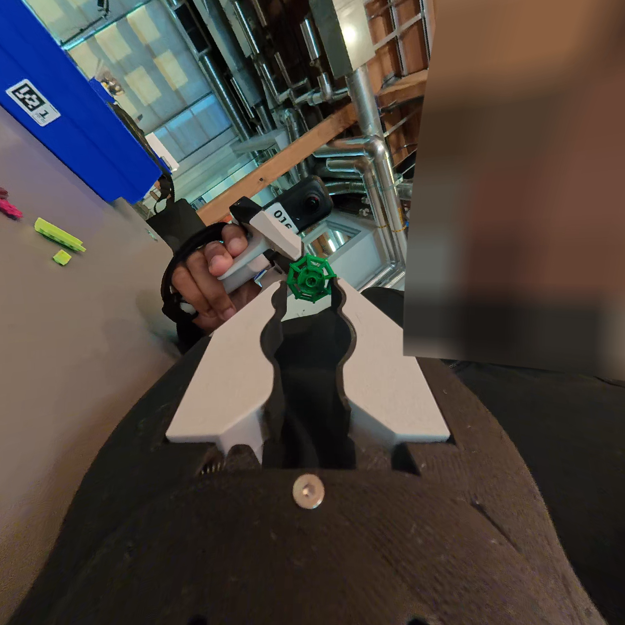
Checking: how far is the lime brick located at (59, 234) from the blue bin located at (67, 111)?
around 0.278 m
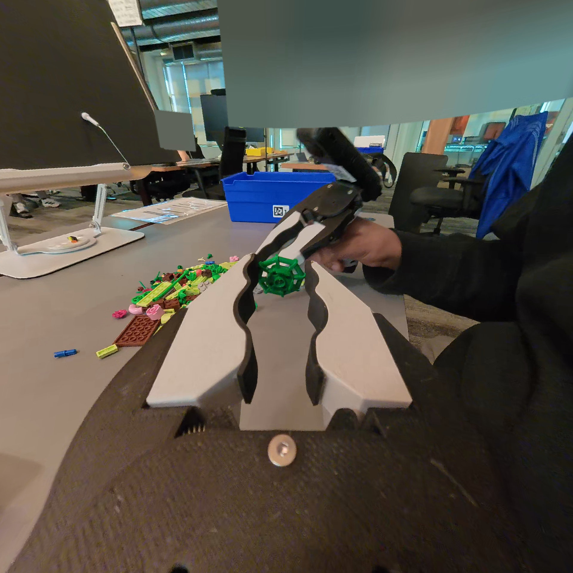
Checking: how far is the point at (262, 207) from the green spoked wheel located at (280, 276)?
around 0.511 m
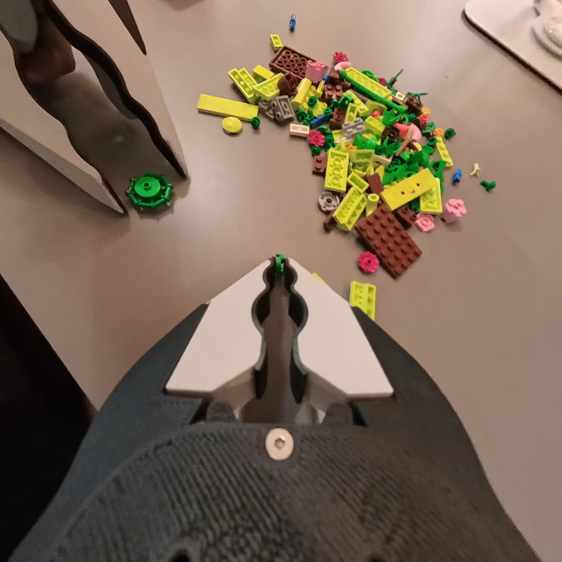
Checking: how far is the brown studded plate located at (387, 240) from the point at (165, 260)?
around 0.155 m
